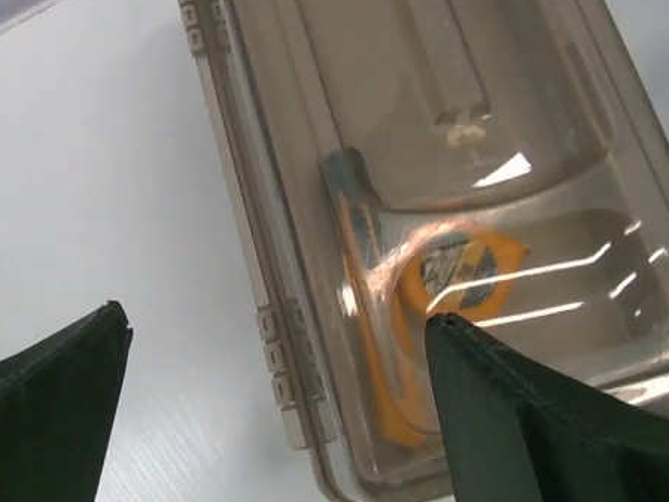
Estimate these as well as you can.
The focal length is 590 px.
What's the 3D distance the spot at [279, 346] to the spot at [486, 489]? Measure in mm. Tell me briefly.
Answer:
229 millimetres
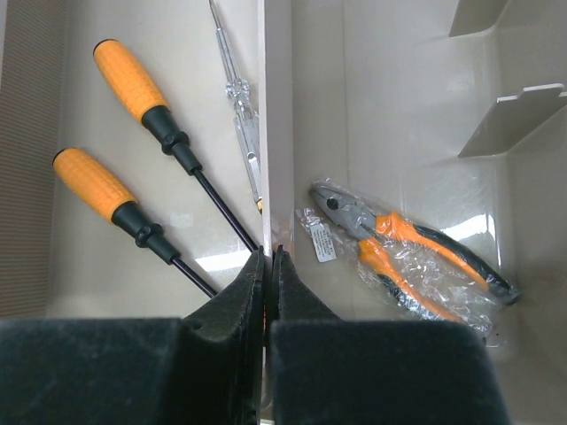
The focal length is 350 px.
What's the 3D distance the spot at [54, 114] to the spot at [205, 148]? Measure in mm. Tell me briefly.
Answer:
107 millimetres
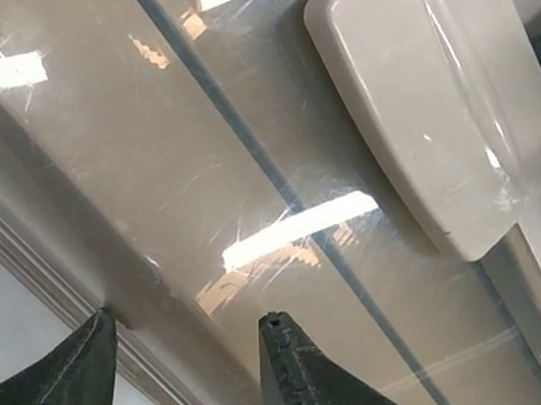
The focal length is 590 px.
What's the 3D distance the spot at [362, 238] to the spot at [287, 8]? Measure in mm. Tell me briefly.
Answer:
62 millimetres
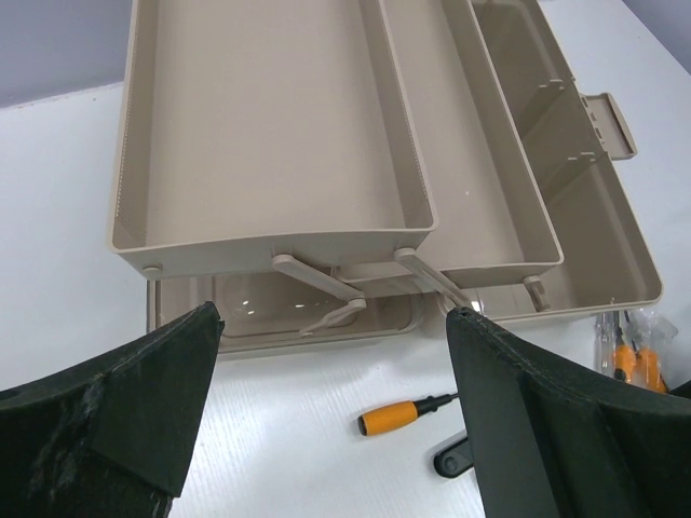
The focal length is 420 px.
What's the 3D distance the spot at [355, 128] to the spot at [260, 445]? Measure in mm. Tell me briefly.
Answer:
289 millimetres
